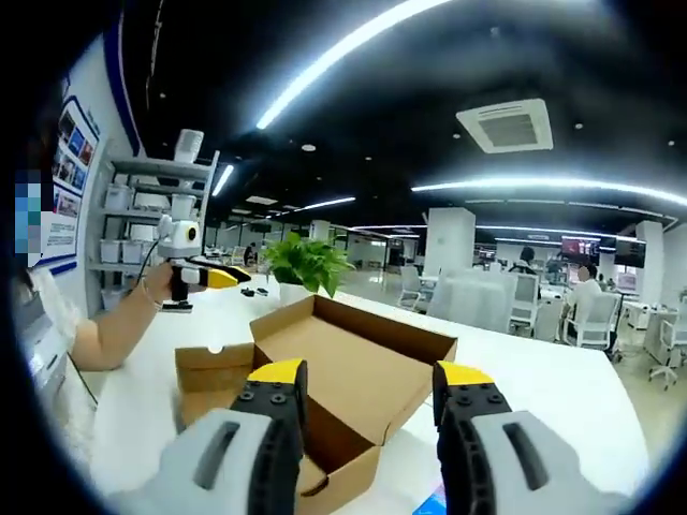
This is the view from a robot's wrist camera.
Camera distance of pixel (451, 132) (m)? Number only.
2.28
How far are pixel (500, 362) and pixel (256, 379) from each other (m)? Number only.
0.67
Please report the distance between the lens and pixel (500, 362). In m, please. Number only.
0.52
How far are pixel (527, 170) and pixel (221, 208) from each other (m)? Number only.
6.86
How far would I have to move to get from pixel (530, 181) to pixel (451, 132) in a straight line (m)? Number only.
1.71
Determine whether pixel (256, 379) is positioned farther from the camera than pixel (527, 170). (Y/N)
N
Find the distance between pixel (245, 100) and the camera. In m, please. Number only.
1.90
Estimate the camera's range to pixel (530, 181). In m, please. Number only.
2.71
